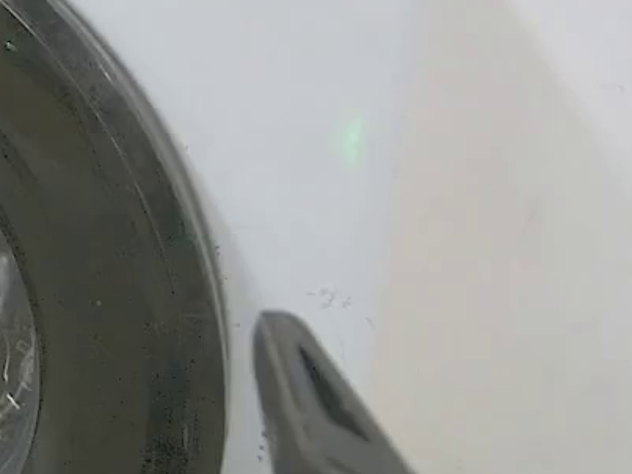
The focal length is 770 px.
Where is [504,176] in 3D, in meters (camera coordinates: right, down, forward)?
(0.180, -0.058, 0.858)

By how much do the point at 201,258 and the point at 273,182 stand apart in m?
0.047

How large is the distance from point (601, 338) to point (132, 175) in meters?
0.695

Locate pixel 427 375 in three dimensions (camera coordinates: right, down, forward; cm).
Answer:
(11.8, 15.4, 90.6)

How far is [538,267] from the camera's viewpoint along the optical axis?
879 mm

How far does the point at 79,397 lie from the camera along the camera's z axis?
350 millimetres

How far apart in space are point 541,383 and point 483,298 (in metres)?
0.113

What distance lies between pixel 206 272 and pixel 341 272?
2.34 inches

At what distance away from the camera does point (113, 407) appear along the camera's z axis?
344 mm

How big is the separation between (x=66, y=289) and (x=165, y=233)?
0.060 m

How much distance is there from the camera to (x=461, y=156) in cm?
85.2

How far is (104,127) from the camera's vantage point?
31.3cm

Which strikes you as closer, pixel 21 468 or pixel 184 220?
pixel 184 220

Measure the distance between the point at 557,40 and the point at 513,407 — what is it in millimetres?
380

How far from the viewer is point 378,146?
0.339 metres

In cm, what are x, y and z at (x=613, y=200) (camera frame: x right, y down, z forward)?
(28.1, -3.3, 86.5)

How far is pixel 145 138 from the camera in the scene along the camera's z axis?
12.53 inches

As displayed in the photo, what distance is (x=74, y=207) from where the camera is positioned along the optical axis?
1.078 ft

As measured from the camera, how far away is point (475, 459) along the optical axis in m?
0.927
